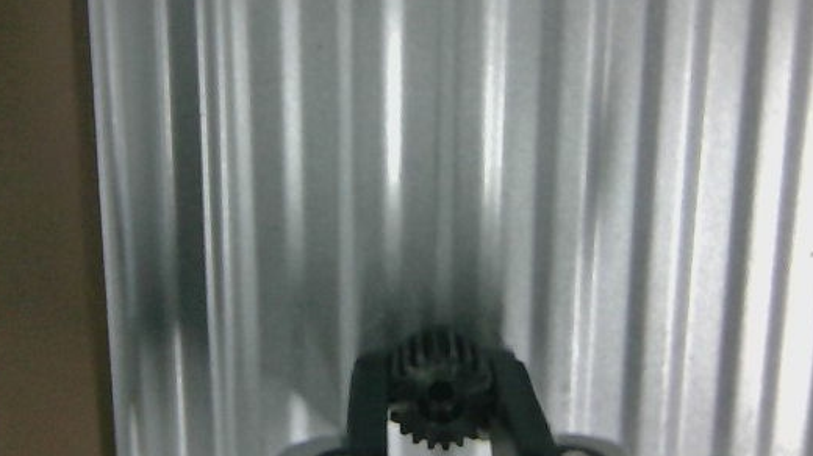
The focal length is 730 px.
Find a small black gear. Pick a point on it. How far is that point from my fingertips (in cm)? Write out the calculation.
Where the fingertips would meet: pixel (438, 406), depth ≈ 16.0 cm
Small black gear: pixel (441, 375), depth ≈ 14.9 cm
Forward = object depth − fingertip depth = 14.9 − 16.0 = -1.1 cm
Right of the fingertips ≈ 0.0 cm
Down from the fingertips ≈ -1.0 cm
Distance = √(forward² + right² + down²) = √((-1.1)² + 0.0² + (-1.0)²) = 1.5 cm
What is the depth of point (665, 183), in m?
0.148
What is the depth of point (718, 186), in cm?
14.8
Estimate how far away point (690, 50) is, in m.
0.143
